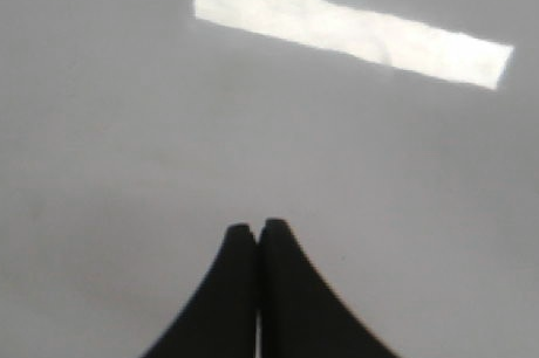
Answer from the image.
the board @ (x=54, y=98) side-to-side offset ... left: 0.072 m
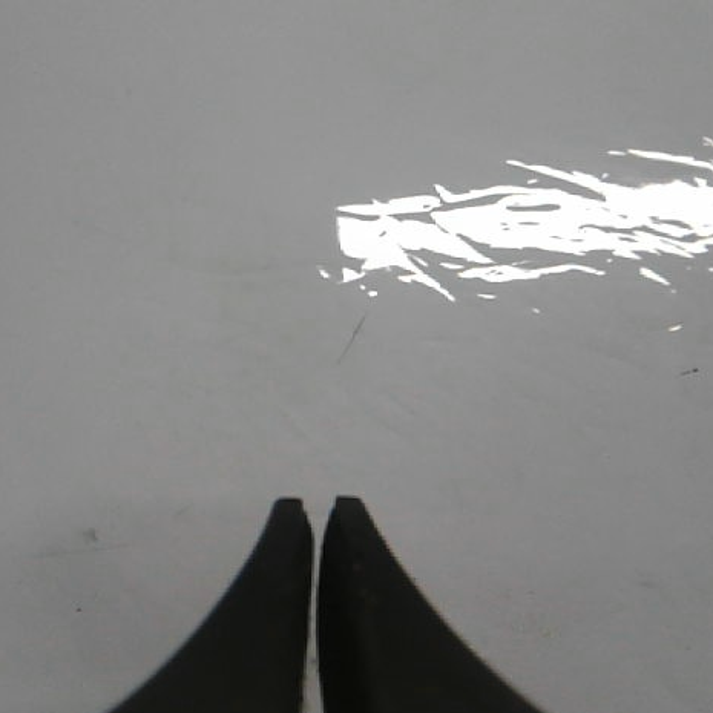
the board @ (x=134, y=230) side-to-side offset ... left: 0.052 m
